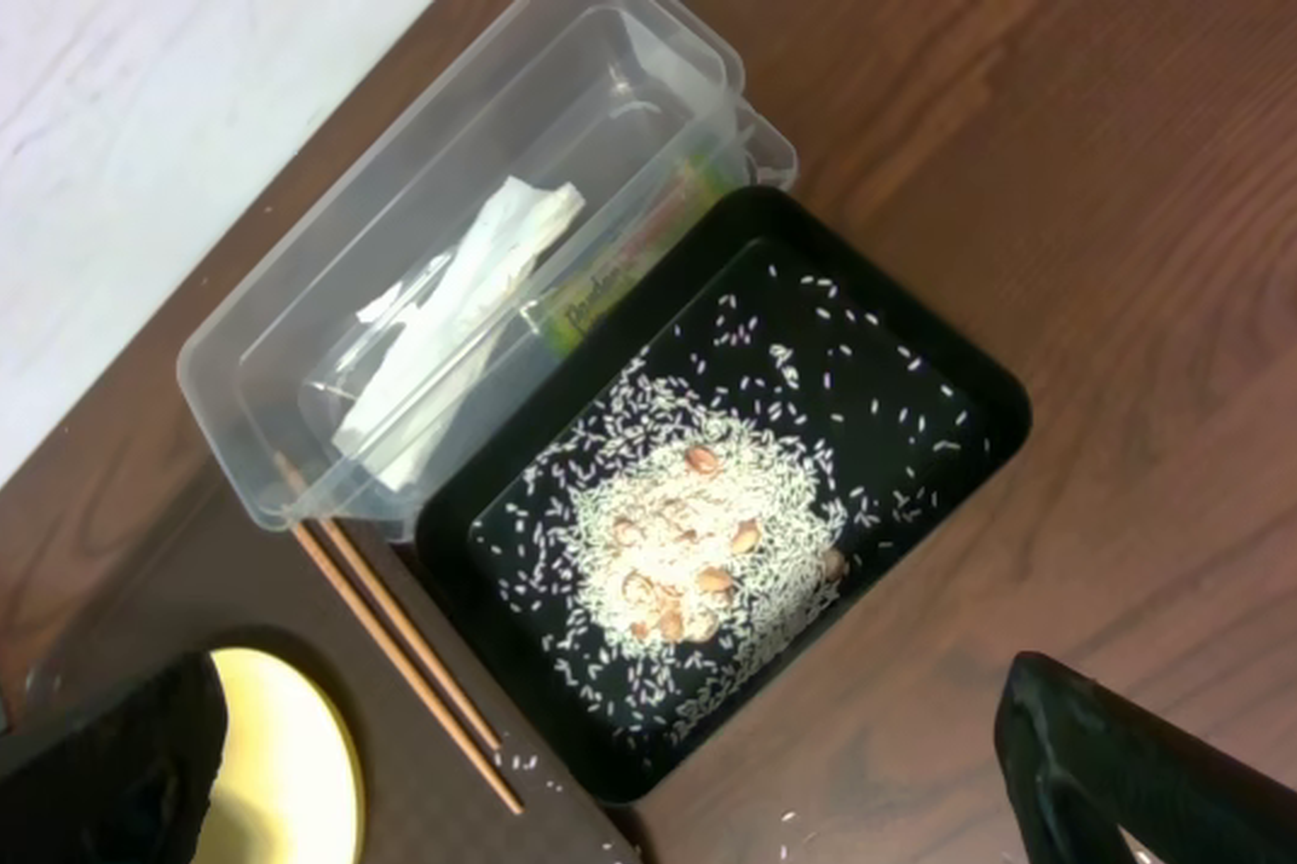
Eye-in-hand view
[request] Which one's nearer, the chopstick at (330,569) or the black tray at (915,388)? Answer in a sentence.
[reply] In the depth comparison of the chopstick at (330,569) and the black tray at (915,388), the closer one is the black tray.
